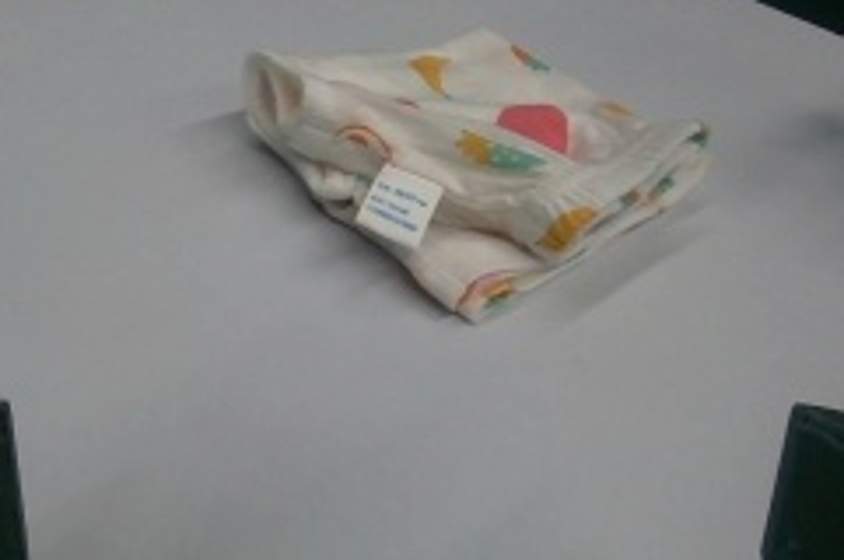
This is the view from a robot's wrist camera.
- Would you mind estimating how wide the small paper-like tag is?
- Somewhere near 20 mm.
